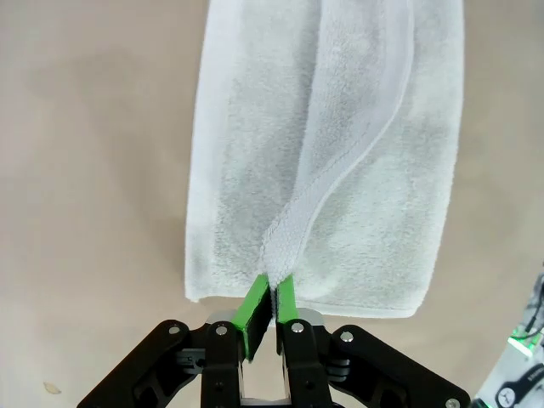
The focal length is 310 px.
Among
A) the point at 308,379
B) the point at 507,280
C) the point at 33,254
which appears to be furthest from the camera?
the point at 507,280

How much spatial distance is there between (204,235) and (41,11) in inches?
7.61

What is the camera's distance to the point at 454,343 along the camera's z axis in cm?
25.0

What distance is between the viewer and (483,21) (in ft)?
0.568

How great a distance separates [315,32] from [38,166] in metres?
0.194

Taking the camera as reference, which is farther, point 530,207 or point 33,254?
point 530,207

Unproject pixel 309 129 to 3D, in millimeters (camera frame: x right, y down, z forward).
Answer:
(23, -47, 178)

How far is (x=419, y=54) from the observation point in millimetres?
175

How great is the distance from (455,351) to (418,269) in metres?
0.129

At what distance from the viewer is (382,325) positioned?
22.6cm

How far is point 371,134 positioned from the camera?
0.178m

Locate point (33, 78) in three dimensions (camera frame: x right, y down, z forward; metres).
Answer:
(-0.153, -0.084, 0.143)

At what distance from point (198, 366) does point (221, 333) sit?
0.017 meters

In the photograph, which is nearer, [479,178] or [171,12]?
[171,12]

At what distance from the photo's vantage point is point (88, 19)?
14.0 centimetres

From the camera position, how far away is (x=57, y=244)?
173 mm

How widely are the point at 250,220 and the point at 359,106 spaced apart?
0.318 ft

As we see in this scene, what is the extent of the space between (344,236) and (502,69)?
0.650 feet

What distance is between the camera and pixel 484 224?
21.8 cm

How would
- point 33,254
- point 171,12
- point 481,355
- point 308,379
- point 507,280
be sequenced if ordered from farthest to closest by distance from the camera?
point 481,355 > point 507,280 > point 33,254 > point 171,12 > point 308,379

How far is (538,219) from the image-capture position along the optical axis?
9.10 inches

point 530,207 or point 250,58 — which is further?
point 530,207

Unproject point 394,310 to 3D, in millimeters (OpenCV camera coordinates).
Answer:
(98, 80, 224)
